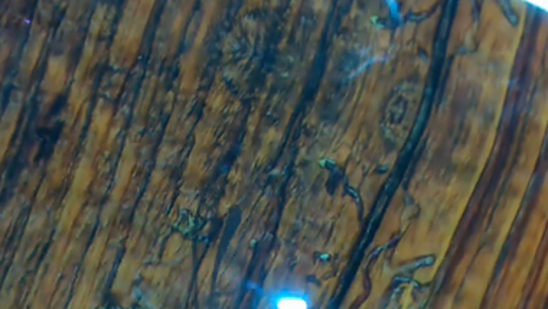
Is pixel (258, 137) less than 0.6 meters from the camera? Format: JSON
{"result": true}
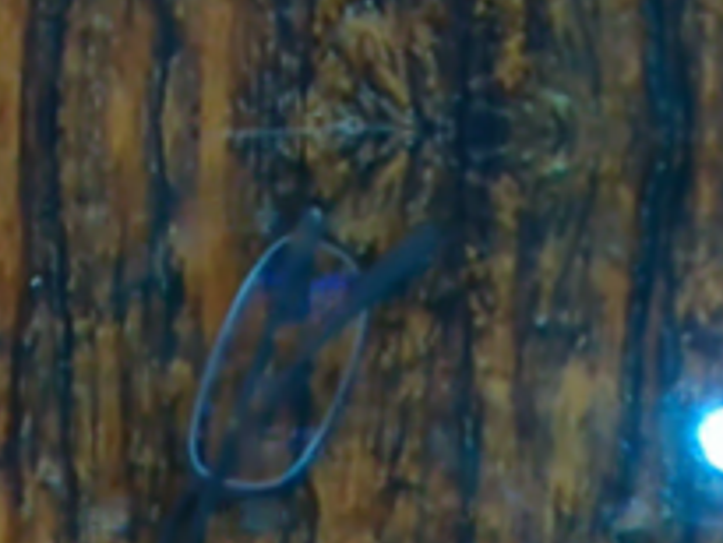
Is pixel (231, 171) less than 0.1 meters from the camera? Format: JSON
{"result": false}
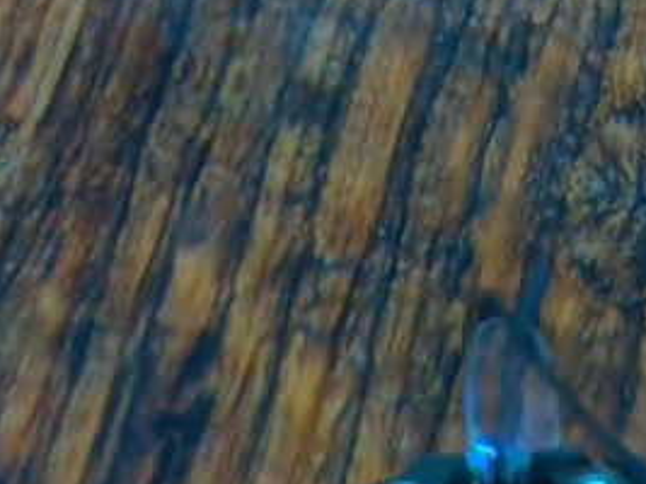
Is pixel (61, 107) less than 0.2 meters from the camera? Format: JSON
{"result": false}
